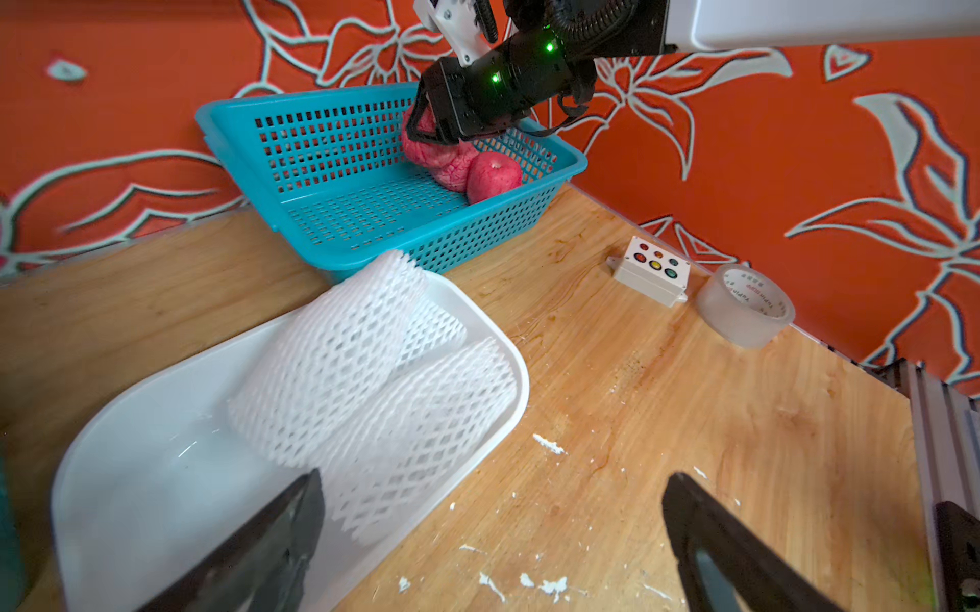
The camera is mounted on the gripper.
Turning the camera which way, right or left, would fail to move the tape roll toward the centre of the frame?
left
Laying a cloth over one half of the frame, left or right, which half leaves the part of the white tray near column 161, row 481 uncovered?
right
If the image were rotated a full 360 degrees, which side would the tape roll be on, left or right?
right
